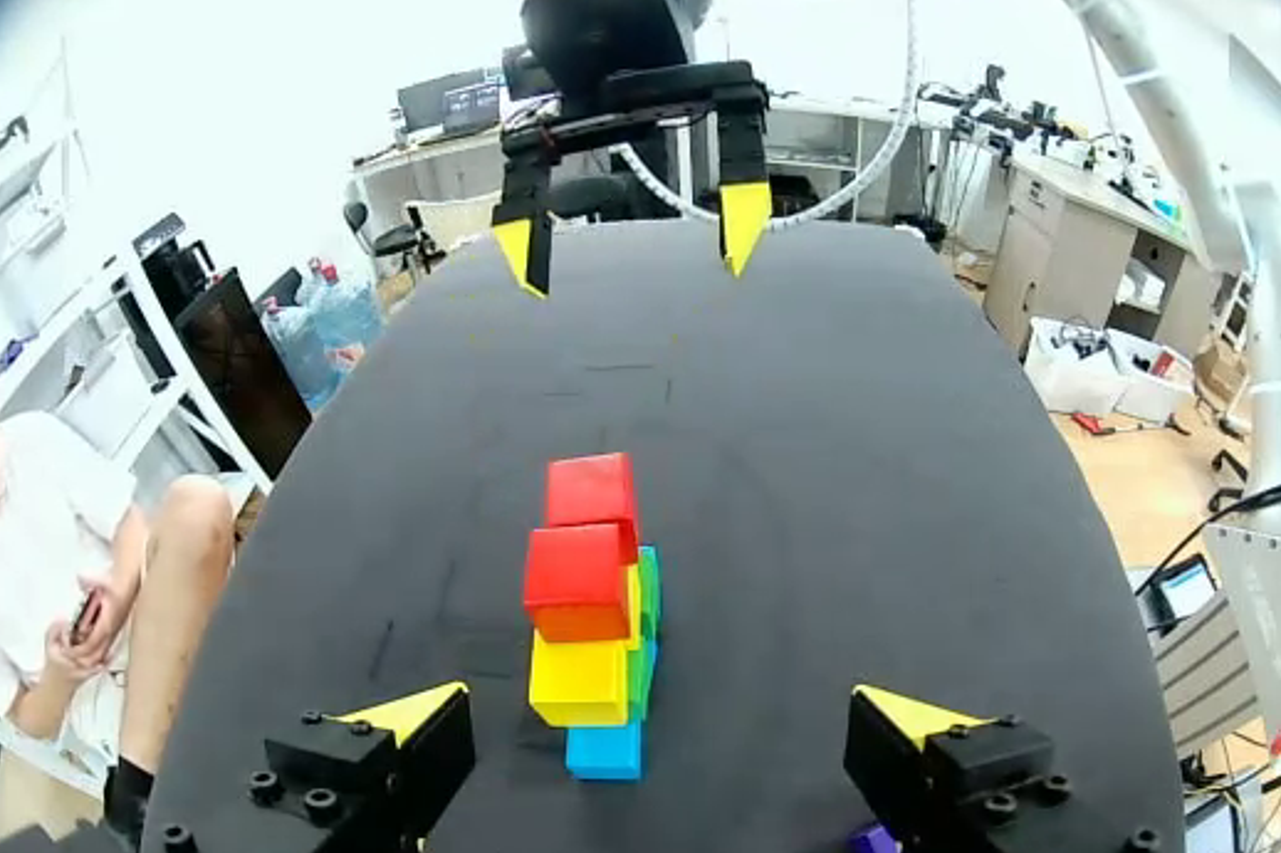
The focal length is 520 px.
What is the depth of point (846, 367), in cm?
41.3
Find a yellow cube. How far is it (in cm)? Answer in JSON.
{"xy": [574, 678], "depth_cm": 16.7}
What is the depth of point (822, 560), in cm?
29.5
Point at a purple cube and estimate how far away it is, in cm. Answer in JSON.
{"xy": [876, 851], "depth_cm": 16.6}
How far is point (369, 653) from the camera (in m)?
0.272
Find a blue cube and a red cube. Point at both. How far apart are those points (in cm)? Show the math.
Blue cube: pixel (602, 752), depth ≈ 20.5 cm
Red cube: pixel (574, 577), depth ≈ 16.1 cm
Difference across the image ≈ 8.4 cm
Depth difference = 20.5 - 16.1 = 4.4 cm
Straight-line distance = √(difference across the image² + depth difference²) = √(8.4² + 4.4²) = 9.5 cm
